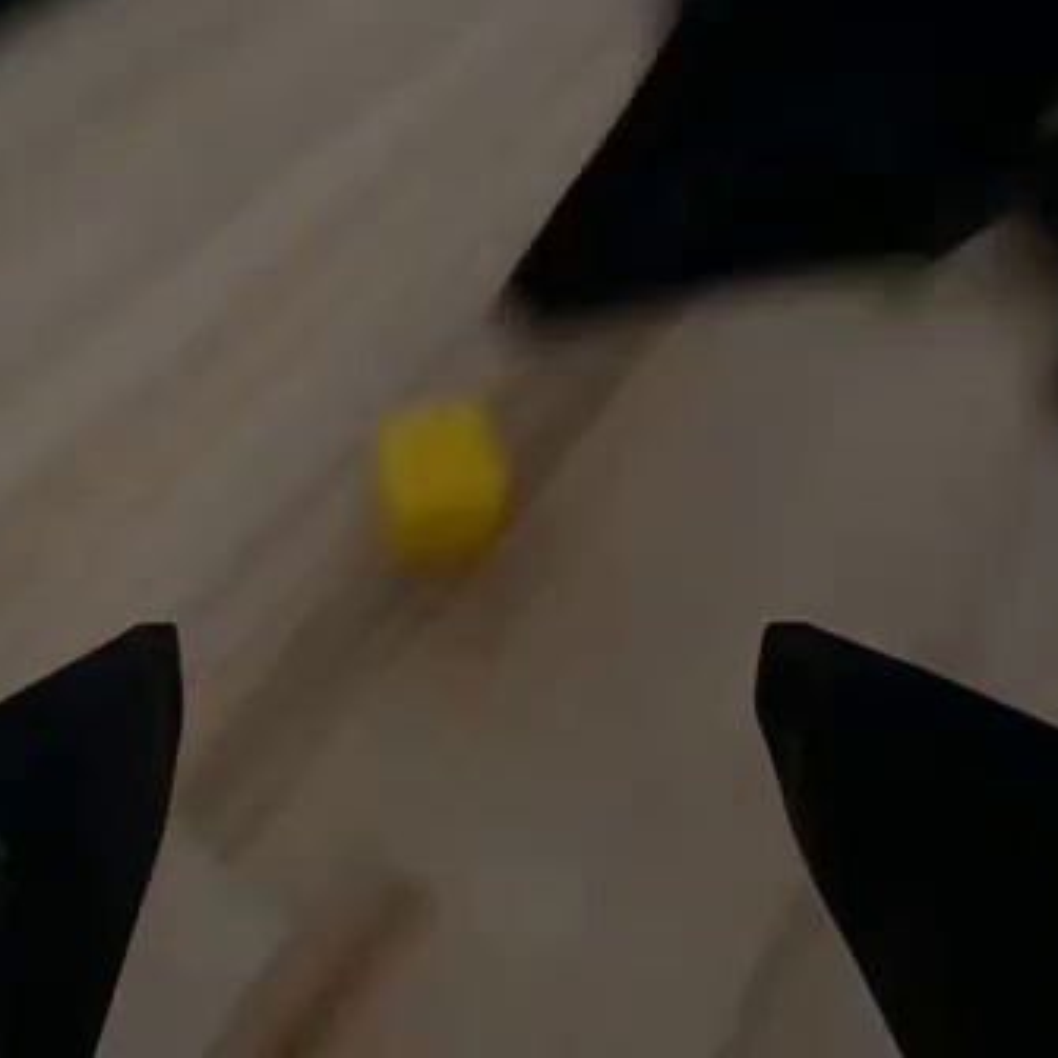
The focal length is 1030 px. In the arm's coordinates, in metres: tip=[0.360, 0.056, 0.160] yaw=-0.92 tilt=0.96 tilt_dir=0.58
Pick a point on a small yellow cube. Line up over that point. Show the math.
Small yellow cube: pixel (446, 484)
Going straight down, the gripper lands at: (361, 961)
Offset right in the picture ≈ 0.017 m
Offset up in the picture ≈ 0.106 m
Picture right, in the arm's axes = (cos(yaw), sin(yaw)) = (cos(-0.92), sin(-0.92)) = (0.606, -0.796)
Picture up, in the arm's axes = (-sin(yaw), cos(yaw)) = (0.796, 0.606)
Move = offset right * picture right + offset up * picture up = 0.017 * (0.606, -0.796) + 0.106 * (0.796, 0.606) = (0.095, 0.051) m
New position = tip + move = (0.360, 0.056) + (0.095, 0.051) = (0.455, 0.107) m
Distance to move = sqrt(0.095^2 + 0.051^2) = 0.108 m
Lined up already (within 0.02 m)? 0.108 >= 0.02, so no
